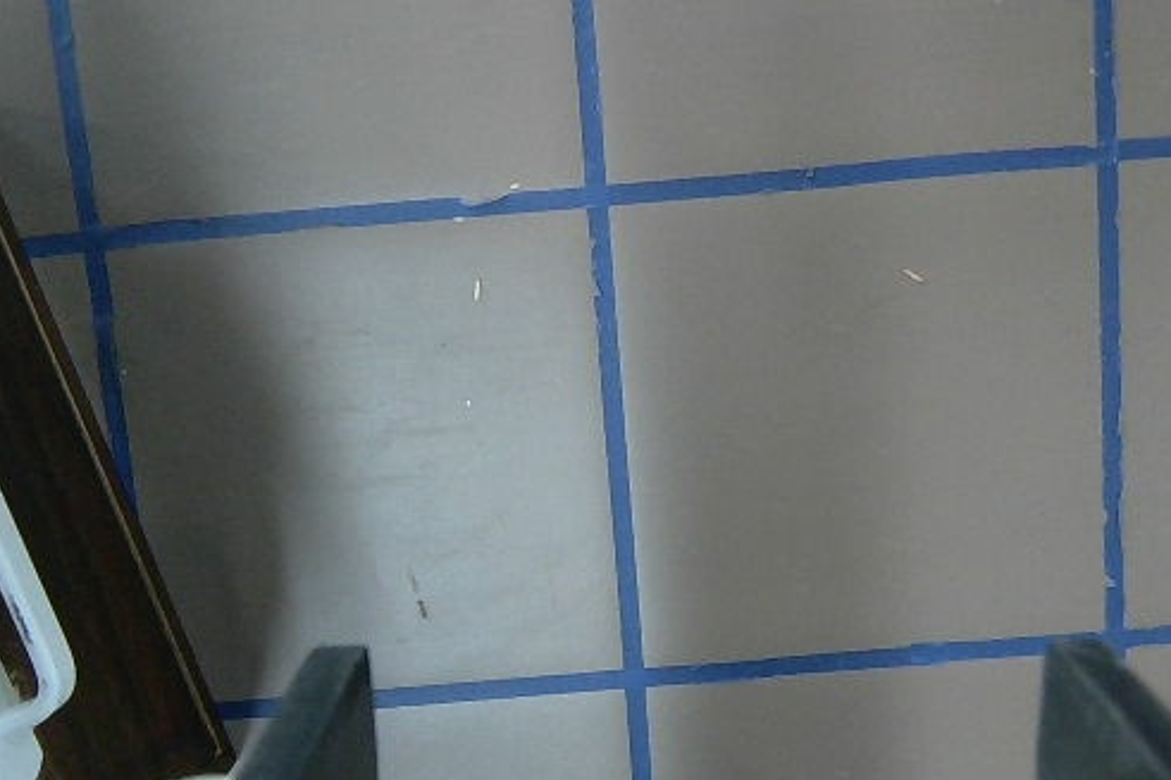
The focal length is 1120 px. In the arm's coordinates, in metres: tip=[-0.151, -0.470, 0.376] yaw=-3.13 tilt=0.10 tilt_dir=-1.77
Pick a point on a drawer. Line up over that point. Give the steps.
Drawer: at (13, 447)
Spot straight below the gripper: (652, 390)
Offset right in the picture ≈ -0.265 m
Offset up in the picture ≈ -0.012 m
Picture right, in the arm's axes = (cos(yaw), sin(yaw)) = (cos(-3.13), sin(-3.13)) = (-1.000, -0.012)
Picture up, in the arm's axes = (-sin(yaw), cos(yaw)) = (0.012, -1.000)
Move = offset right × picture right + offset up × picture up = -0.265 × (-1.000, -0.012) + (-0.012) × (0.012, -1.000) = (0.265, 0.015) m
Target = tip + move = (-0.151, -0.470) + (0.265, 0.015) = (0.114, -0.455) m
Length of the move = √(0.265² + 0.015²) = 0.265 m
Lined up before the move (within 0.02 m)? 0.265 ≥ 0.02, so no
